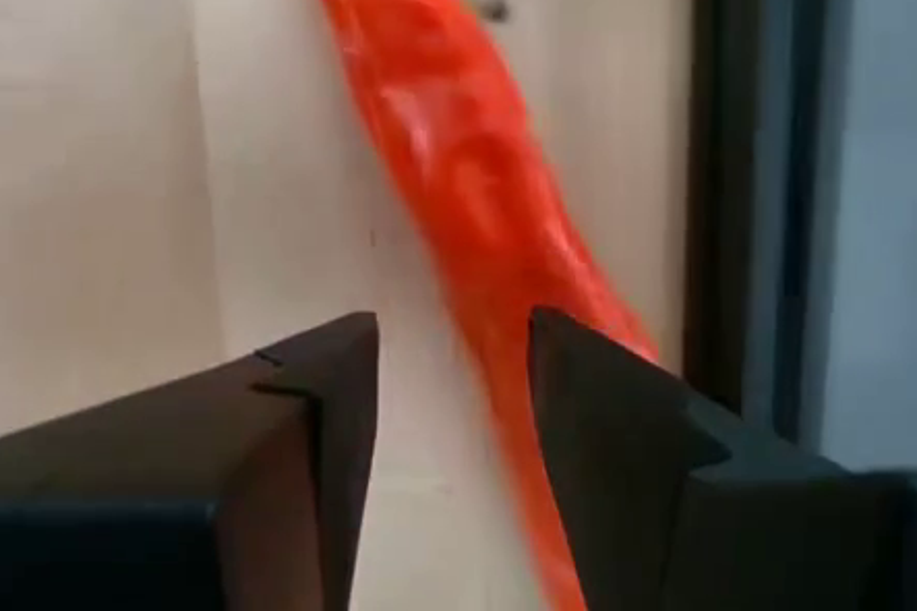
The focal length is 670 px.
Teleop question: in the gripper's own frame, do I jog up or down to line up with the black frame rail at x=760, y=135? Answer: up
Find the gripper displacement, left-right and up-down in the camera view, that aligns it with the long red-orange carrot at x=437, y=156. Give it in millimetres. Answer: 1 to the left and 33 up
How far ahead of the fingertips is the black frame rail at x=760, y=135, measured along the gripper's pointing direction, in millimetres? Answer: 19
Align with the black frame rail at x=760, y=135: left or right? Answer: right
